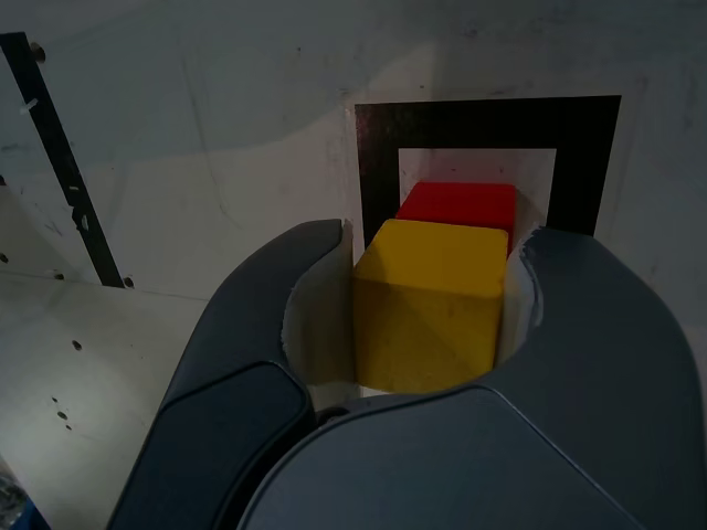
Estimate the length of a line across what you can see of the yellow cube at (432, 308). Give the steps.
Real size ≈ 3.6 cm
Opposite edges: (353, 302), (500, 314)
Apparent size = sqrt((500 - 353)^2 + (314 - 302)^2) = 147 px
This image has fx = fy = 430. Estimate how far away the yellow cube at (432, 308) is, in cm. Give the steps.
Depth = focal length * real size / apparent size = 430 * 3.6 / 147 = 10.5 cm
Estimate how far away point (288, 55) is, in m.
0.179
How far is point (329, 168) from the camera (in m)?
0.196
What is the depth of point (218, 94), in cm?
19.7
